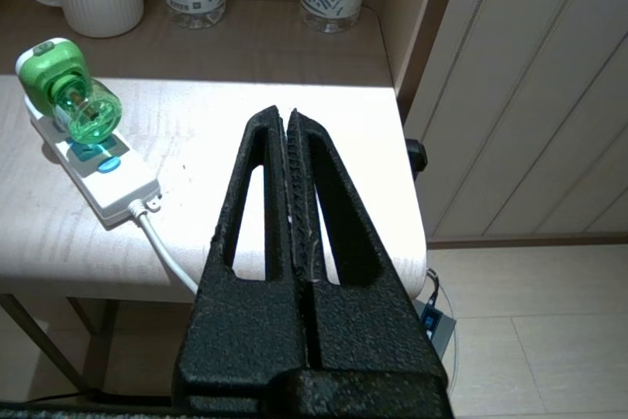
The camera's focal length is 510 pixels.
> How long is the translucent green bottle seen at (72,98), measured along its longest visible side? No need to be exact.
Looks like 4in.
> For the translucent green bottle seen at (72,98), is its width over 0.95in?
yes
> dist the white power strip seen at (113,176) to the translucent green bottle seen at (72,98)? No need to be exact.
About 3in, straight-line.
